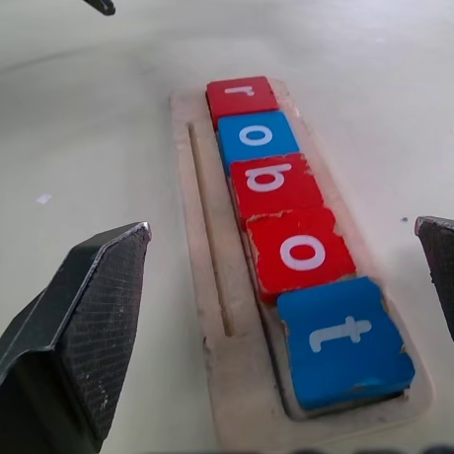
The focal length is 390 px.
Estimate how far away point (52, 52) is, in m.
0.237
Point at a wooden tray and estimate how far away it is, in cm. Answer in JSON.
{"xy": [257, 412], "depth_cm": 9.8}
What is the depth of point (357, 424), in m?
0.096
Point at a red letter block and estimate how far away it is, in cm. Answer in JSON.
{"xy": [272, 185], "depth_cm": 14.3}
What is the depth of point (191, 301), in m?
0.125
